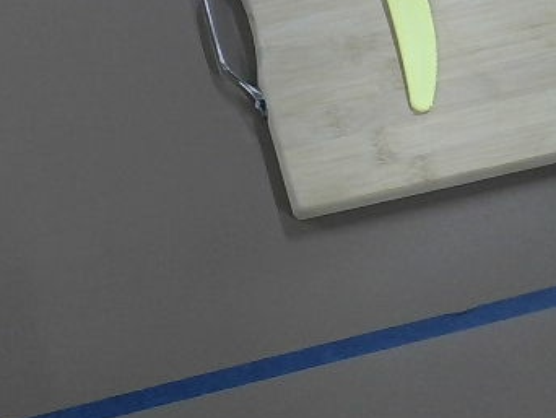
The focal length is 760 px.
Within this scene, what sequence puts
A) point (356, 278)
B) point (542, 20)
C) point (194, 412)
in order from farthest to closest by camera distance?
point (542, 20) > point (356, 278) > point (194, 412)

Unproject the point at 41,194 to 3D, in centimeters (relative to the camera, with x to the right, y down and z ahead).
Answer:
(-12.8, -0.8, 39.9)

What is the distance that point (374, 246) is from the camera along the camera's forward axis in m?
0.402

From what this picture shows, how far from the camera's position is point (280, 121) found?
403mm

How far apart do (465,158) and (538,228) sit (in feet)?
0.177

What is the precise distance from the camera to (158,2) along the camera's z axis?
437 millimetres

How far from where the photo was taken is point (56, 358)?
374 millimetres

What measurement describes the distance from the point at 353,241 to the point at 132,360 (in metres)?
0.130

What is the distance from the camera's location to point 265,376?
0.378 meters

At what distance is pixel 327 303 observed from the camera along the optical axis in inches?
15.39

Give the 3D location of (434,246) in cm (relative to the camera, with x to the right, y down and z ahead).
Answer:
(8.1, 1.9, 40.3)

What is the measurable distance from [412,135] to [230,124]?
3.84 inches

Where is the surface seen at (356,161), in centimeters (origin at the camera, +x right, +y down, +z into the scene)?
(4.0, -2.4, 39.8)

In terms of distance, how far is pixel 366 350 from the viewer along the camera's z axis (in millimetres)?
385

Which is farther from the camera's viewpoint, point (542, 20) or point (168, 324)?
point (542, 20)

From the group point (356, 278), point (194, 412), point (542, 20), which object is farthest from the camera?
point (542, 20)

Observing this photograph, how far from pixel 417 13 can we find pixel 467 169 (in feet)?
0.301

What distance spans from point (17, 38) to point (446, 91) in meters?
0.242

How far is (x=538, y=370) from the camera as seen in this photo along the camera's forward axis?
38.7 centimetres

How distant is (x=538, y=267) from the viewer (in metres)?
0.403

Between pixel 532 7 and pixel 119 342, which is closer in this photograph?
pixel 119 342

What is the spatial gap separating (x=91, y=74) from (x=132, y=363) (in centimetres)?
16.4

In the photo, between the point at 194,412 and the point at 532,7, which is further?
the point at 532,7
